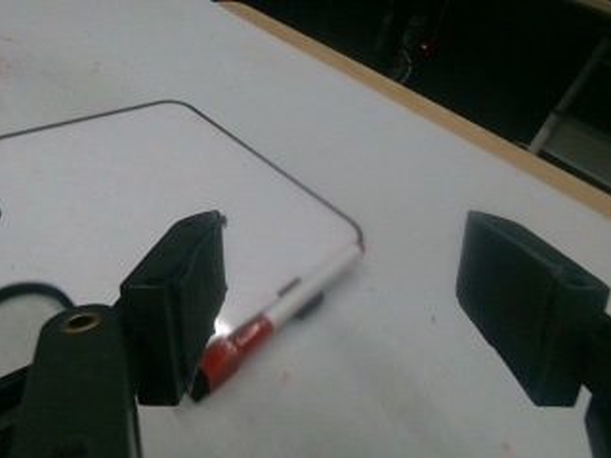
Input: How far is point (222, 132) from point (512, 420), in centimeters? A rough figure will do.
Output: 26 centimeters.
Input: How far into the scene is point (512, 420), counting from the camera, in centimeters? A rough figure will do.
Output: 19 centimeters.
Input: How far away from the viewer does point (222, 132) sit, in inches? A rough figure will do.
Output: 13 inches.
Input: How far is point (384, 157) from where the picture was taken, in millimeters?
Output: 347 millimeters.
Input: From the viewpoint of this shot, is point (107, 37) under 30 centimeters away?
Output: No.
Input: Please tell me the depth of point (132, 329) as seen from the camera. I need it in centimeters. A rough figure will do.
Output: 7 centimeters.
